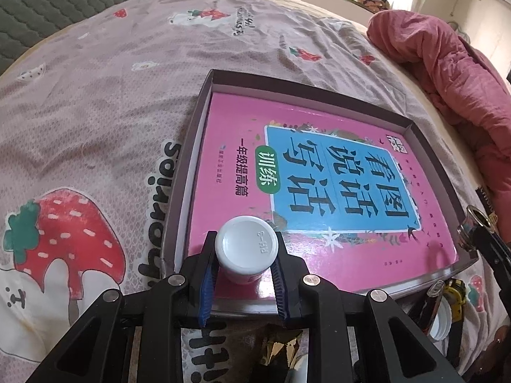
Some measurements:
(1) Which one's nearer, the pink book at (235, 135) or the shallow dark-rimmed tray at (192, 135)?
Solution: the shallow dark-rimmed tray
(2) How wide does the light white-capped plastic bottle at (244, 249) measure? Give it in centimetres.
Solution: 2.7 centimetres
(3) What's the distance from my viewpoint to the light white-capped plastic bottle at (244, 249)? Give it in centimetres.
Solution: 9.0 centimetres
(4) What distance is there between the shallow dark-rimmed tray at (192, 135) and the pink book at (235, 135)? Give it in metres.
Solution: 0.049 metres
